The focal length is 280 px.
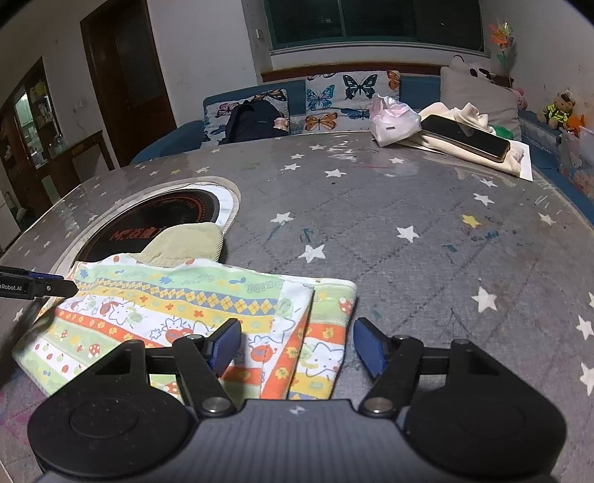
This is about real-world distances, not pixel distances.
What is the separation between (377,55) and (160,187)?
2332 millimetres

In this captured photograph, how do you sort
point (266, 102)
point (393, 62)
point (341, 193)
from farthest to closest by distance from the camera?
point (393, 62) → point (266, 102) → point (341, 193)

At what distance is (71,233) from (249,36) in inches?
76.58

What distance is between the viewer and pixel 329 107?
5.109ft

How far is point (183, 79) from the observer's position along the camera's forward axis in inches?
68.70

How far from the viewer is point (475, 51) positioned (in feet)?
5.256

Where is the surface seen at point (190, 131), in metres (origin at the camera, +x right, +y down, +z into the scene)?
(-0.712, -0.842, 1.621)

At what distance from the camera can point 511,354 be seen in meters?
0.129

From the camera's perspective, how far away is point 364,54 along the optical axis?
1863mm

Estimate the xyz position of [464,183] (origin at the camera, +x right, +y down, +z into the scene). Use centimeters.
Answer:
(21.8, -9.5, 30.0)

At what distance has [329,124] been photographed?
1576mm

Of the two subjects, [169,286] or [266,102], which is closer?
[169,286]

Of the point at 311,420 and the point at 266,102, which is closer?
the point at 311,420

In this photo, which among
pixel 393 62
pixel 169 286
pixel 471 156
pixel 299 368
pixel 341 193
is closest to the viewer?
pixel 299 368

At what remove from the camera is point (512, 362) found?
0.411 ft

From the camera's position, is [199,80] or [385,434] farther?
[199,80]

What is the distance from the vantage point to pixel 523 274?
0.174 m

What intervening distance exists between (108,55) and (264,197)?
304.1 centimetres

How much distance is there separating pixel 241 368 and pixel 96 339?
0.120m

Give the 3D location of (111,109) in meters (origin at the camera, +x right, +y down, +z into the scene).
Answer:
(-1.856, -1.474, 2.008)

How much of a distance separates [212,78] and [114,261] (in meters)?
2.086

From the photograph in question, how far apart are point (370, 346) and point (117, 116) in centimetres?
309.7

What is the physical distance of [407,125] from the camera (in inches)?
15.16
